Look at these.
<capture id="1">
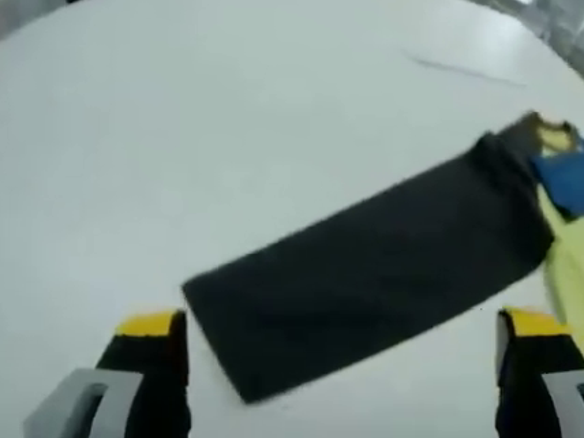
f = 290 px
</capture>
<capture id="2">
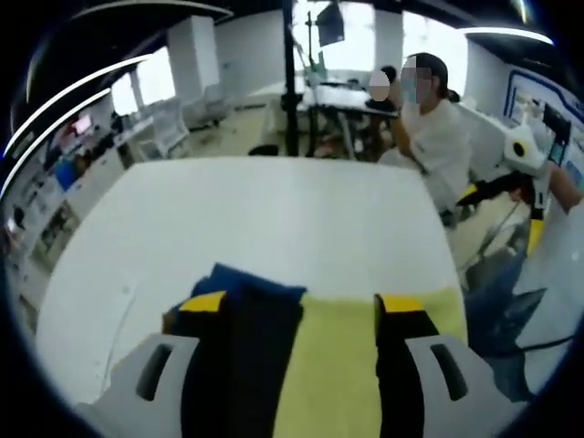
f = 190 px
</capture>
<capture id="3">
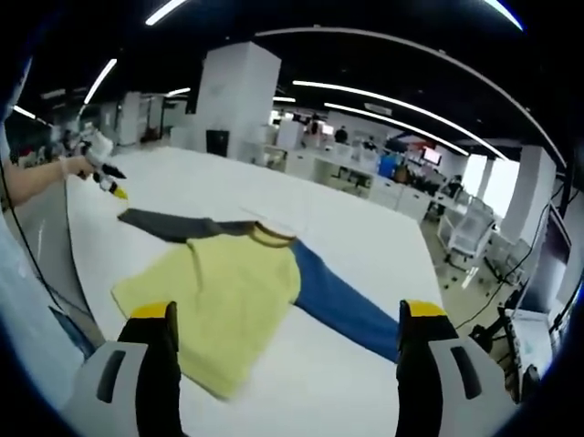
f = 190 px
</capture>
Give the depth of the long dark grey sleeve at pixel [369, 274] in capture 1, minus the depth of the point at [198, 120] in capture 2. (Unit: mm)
-2435 mm
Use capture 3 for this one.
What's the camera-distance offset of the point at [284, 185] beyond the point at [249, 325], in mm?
741 mm
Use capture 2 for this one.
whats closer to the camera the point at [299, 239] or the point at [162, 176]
The point at [299, 239]
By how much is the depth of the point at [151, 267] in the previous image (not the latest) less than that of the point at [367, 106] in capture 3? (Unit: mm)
4788 mm
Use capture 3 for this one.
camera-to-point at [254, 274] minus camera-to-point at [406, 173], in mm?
-1625 mm
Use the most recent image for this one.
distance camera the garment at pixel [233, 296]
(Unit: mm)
331 mm
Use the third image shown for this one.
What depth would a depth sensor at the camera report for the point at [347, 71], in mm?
3308 mm
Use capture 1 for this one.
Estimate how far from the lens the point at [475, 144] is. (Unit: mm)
244 mm
